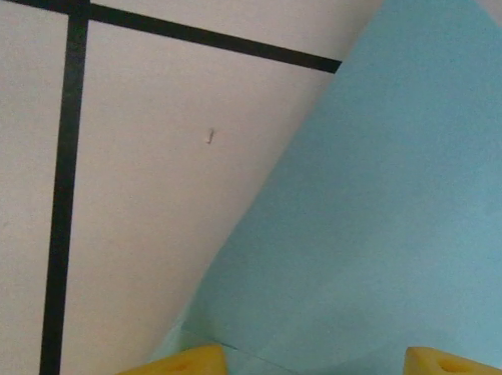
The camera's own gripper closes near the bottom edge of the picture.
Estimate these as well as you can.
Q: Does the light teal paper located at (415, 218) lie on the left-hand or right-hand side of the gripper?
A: right
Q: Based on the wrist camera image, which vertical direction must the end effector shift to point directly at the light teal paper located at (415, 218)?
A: up
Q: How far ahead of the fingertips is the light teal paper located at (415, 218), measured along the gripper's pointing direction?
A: 3.9cm
